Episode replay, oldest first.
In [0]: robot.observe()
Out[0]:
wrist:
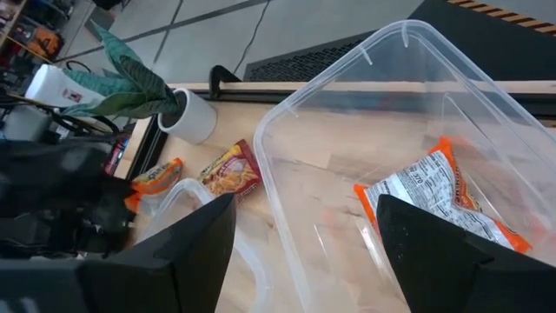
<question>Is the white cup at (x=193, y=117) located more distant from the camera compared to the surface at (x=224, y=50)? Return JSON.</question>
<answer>{"result": false}</answer>
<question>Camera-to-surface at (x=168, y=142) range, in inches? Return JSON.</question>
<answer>{"result_in": 26.9}</answer>
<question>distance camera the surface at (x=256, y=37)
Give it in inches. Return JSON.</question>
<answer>{"result_in": 89.2}</answer>
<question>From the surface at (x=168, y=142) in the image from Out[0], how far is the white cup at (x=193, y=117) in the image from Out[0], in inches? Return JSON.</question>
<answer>{"result_in": 6.5}</answer>
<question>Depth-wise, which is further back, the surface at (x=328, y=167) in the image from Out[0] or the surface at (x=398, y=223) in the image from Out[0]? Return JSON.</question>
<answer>{"result": "surface at (x=328, y=167) in the image from Out[0]"}</answer>
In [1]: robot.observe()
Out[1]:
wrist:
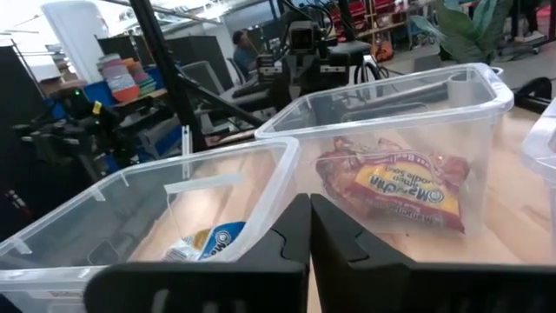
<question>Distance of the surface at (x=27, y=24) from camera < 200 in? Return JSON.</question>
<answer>{"result": true}</answer>
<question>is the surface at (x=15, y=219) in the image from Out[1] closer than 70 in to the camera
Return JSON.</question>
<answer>{"result": false}</answer>
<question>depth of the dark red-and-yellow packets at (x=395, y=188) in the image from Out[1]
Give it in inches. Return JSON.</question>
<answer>{"result_in": 12.0}</answer>
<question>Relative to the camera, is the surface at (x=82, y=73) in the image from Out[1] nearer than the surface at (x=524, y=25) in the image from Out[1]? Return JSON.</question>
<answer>{"result": true}</answer>
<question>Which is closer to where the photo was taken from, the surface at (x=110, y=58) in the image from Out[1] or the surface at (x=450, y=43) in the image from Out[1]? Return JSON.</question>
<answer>{"result": "surface at (x=450, y=43) in the image from Out[1]"}</answer>
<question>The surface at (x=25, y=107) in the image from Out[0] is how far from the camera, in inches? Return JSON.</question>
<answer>{"result_in": 41.5}</answer>
